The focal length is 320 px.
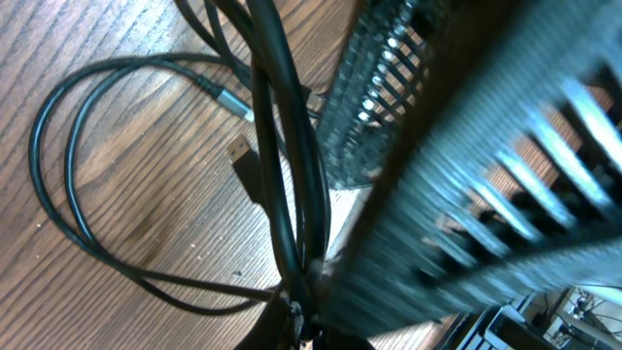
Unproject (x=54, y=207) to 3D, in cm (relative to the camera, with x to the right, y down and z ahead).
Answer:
(-15.3, 1.9, 18.5)

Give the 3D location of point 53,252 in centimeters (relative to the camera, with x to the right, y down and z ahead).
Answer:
(-15.7, 4.7, 19.0)

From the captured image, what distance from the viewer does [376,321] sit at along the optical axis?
59mm

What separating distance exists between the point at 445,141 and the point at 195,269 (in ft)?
0.735

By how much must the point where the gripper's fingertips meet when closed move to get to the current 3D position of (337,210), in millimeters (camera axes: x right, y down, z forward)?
(22, -5, 162)

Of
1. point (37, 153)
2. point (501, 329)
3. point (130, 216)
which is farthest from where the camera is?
point (501, 329)

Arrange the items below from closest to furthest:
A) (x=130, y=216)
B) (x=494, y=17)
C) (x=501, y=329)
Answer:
1. (x=494, y=17)
2. (x=130, y=216)
3. (x=501, y=329)

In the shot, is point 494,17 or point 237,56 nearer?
point 494,17

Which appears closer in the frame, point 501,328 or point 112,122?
point 112,122

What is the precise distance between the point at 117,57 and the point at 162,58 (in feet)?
0.080

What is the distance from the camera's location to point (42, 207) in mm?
183

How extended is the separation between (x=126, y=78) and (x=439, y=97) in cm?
19.9

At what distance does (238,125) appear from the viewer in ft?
0.704

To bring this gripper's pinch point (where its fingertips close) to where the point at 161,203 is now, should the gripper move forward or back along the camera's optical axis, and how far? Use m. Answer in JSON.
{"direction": "forward", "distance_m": 0.112}

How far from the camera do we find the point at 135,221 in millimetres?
204

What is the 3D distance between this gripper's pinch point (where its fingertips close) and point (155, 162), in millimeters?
150

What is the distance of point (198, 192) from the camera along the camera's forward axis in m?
0.215

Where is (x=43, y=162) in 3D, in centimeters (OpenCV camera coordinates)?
(-15.4, -0.7, 17.8)

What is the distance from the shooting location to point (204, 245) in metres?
0.224

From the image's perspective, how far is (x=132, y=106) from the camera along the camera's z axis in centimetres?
18.9

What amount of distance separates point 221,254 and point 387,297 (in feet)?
0.642

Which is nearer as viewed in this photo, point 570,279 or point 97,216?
point 570,279

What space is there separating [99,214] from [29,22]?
0.359ft

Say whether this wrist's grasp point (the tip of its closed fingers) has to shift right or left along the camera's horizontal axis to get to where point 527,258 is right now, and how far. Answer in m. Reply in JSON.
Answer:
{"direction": "right", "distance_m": 0.033}

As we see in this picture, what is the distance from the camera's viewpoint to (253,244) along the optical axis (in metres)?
0.238

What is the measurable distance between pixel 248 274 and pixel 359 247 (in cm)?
21.1

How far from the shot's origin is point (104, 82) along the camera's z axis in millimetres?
181
